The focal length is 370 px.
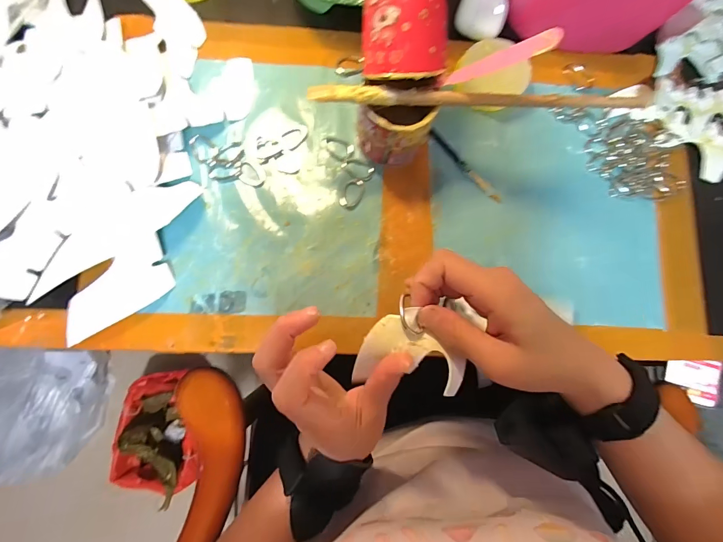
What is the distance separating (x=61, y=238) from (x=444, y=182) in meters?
0.34

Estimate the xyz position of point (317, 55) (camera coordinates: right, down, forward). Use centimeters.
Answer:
(-4.3, -21.4, 37.2)

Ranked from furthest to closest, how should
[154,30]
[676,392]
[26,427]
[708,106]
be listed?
[26,427] → [676,392] → [708,106] → [154,30]

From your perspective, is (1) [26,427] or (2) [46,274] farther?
(1) [26,427]

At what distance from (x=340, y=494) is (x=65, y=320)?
0.887ft

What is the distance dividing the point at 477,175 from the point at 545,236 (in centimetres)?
8.7

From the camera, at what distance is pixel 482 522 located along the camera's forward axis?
9.17 inches

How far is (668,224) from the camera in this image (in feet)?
1.22

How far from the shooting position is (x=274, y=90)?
0.36 meters

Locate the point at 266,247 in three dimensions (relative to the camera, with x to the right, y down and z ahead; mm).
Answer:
(-86, -22, 341)

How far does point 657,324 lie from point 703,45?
0.31 meters

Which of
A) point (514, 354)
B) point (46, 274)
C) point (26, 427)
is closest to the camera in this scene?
point (514, 354)

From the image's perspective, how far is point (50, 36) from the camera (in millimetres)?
332

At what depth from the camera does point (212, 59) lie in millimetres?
356

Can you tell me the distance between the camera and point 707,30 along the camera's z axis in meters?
0.41

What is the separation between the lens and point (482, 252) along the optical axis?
0.35 m

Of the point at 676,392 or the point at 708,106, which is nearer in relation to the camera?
the point at 708,106

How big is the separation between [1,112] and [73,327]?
0.18 m

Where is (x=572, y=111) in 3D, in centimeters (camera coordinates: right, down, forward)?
(21.6, -16.3, 38.3)

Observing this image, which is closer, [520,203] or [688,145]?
[520,203]

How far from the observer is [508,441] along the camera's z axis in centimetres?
26.0

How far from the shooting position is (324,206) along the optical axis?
13.67 inches

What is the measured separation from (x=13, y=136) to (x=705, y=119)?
65.1cm
